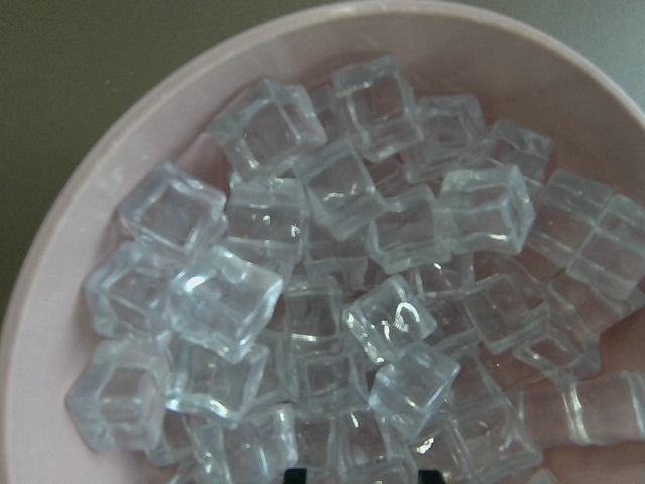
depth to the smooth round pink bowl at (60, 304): 11.8 centimetres.
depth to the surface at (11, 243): 18.3 centimetres.
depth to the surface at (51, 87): 18.4 centimetres.
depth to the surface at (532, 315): 17.6 centimetres.
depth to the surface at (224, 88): 12.2 centimetres.
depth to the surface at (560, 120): 15.3 centimetres.
